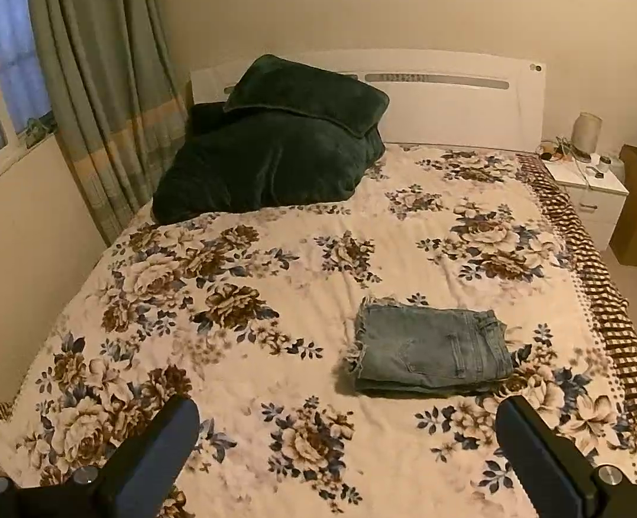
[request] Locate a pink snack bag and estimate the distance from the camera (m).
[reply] I'd need a view that shows the pink snack bag, and this one doesn't.
[request] Where in the image do you see a white nightstand, and how far from the camera (in m)?
[reply] (588, 190), 1.43 meters
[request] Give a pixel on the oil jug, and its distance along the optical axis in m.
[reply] I can't answer that: there isn't an oil jug in the photo.
